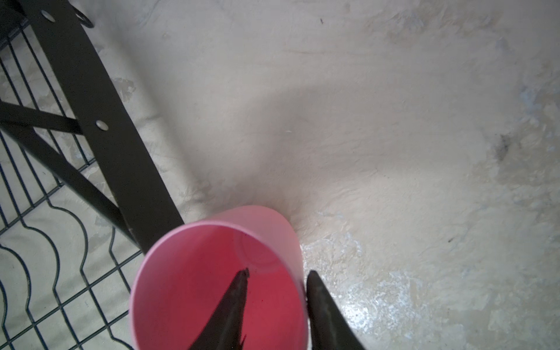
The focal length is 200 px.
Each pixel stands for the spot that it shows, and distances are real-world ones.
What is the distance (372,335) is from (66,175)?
25.5cm

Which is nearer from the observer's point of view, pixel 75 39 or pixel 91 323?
pixel 75 39

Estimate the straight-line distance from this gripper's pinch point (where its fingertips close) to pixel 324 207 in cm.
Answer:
9.9

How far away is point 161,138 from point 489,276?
1.039 ft

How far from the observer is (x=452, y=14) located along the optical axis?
0.17 meters

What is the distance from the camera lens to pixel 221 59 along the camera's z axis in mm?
193

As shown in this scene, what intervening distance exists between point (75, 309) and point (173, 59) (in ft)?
0.84

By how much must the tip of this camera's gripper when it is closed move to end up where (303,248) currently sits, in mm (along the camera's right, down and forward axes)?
(24, 14, 88)

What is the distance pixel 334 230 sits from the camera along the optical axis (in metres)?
0.18

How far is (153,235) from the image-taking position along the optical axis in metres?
0.14

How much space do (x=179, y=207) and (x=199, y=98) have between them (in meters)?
0.10

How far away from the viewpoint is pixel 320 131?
0.599ft

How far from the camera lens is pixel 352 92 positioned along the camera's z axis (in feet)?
0.59

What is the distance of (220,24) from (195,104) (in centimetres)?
7.8

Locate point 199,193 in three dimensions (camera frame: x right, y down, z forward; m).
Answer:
(-0.076, 0.018, 0.192)

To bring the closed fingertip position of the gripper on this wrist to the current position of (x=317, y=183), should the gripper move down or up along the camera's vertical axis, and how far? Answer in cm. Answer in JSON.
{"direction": "up", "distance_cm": 4.2}

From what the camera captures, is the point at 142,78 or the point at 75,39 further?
the point at 142,78

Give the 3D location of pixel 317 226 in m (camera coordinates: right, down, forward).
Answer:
(0.038, 0.046, 0.182)

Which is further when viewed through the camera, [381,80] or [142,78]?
[142,78]

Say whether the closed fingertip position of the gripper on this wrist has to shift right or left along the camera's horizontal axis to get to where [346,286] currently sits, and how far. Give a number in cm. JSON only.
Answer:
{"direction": "right", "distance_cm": 6.3}

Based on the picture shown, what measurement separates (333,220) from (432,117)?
0.12 meters

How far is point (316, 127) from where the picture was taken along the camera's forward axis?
18.3 cm

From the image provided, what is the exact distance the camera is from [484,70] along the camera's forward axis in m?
0.17

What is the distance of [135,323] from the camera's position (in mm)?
88

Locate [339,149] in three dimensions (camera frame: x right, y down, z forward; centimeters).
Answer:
(5.8, -2.0, 18.0)
